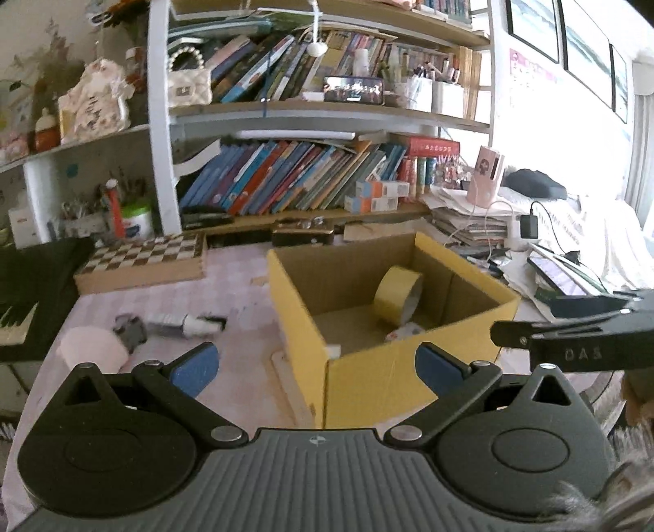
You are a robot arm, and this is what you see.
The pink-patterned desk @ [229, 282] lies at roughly 21 in from the camera.
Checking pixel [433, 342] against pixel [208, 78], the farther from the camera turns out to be pixel [208, 78].
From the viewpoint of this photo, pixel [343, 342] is 16 in away.
